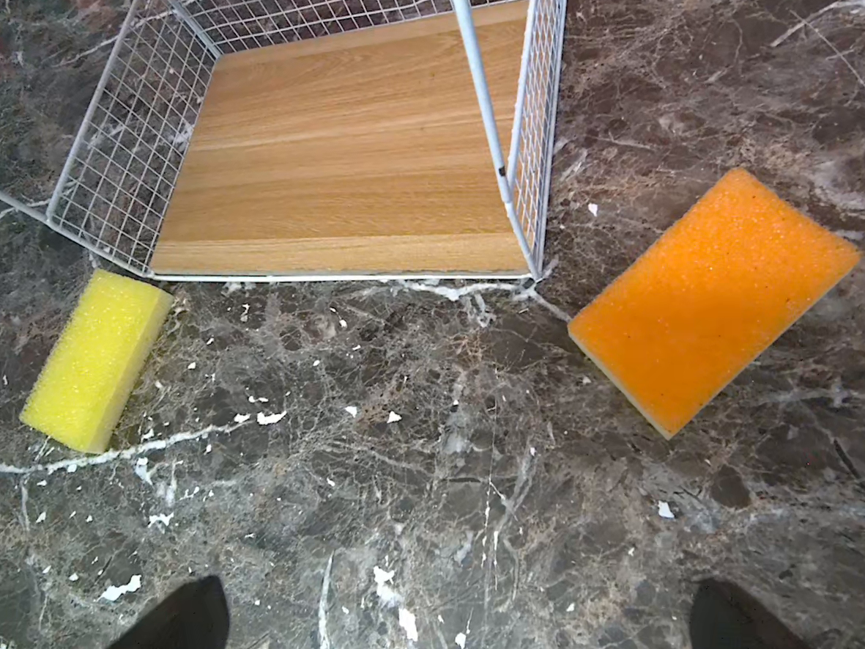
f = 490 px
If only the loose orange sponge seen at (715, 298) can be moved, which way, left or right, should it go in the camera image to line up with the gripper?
Left
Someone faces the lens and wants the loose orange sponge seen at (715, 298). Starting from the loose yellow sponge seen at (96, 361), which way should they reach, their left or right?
Left
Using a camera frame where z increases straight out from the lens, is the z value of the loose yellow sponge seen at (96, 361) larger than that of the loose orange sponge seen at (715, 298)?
Yes
